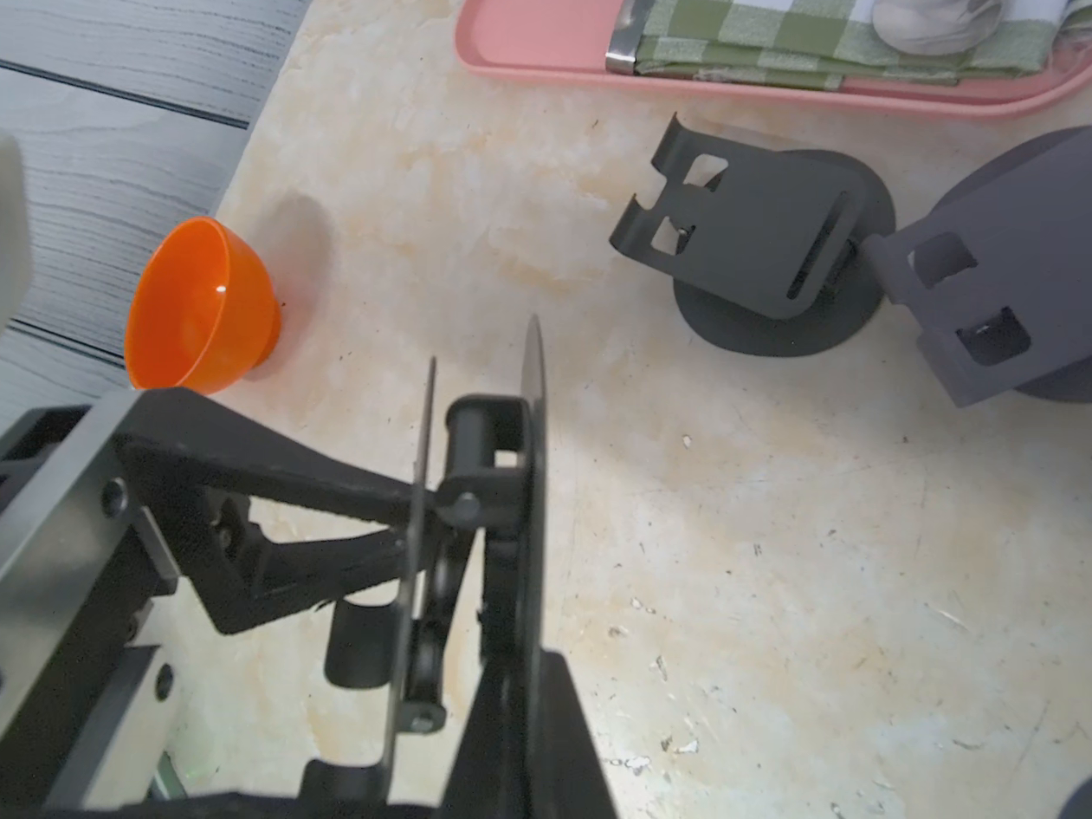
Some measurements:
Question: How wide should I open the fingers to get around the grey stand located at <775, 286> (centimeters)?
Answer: 9.8

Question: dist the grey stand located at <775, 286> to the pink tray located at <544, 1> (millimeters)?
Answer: 219

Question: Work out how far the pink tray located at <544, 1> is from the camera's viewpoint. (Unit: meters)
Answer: 0.337

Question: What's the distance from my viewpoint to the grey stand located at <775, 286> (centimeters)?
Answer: 21.7

